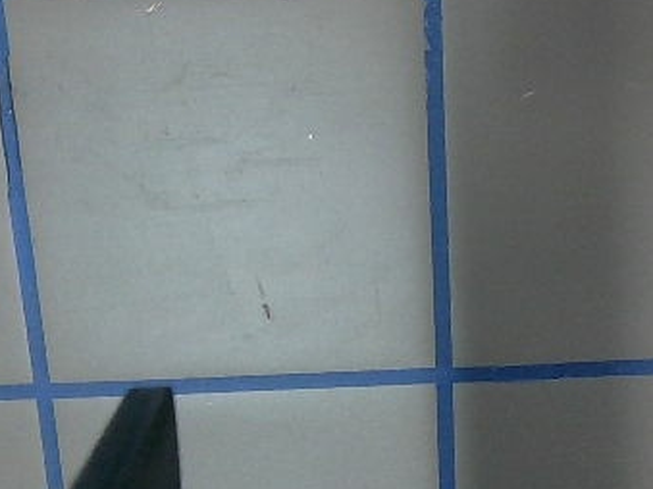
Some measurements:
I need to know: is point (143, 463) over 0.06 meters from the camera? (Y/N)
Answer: Y
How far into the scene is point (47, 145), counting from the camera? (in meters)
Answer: 0.503 meters
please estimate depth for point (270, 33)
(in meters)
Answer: 0.483 meters
